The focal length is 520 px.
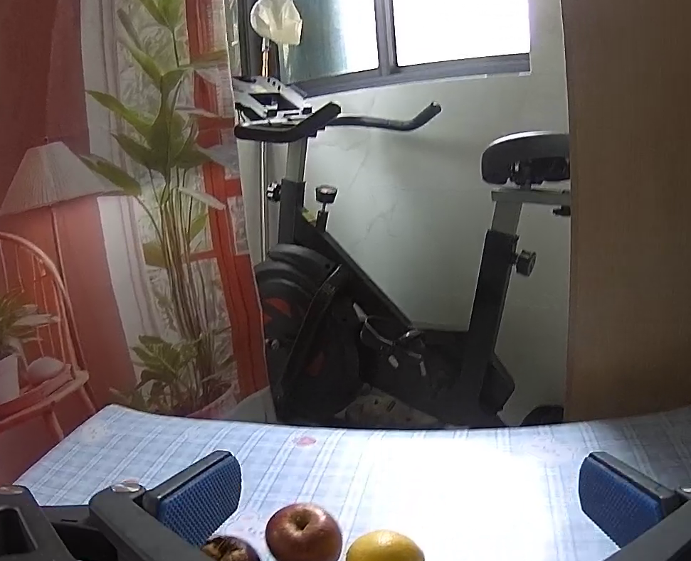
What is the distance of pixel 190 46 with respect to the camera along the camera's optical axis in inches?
45.52

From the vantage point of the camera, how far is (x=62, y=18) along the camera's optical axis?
2.930ft

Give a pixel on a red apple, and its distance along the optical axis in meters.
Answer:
[304, 537], 0.394 meters

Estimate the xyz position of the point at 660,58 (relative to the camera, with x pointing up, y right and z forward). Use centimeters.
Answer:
(27.4, 36.1, 50.9)

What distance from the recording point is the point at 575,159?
60.9cm

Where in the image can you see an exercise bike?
[381, 312]

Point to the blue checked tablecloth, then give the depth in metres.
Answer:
(447,468), 0.540 metres

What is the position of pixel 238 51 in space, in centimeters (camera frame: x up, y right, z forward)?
(86.6, -41.7, 185.4)

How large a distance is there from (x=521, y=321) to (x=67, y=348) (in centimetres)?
111.9

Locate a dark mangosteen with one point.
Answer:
(234, 556)

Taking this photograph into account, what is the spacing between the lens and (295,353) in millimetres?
1465

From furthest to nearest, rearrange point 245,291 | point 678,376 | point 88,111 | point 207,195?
point 245,291
point 207,195
point 88,111
point 678,376

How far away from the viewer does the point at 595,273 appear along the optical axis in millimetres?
629

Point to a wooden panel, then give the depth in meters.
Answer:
(680, 177), 0.531 meters

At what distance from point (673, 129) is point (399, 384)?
3.094ft

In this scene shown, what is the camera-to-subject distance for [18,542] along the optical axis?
0.244ft

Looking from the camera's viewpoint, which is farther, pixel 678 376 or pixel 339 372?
pixel 339 372

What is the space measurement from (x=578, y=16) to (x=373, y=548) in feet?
2.054

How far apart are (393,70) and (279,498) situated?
4.658 ft

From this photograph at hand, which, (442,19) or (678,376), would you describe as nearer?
(678,376)

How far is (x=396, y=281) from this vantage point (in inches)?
62.33

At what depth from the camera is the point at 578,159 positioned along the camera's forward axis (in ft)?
1.990
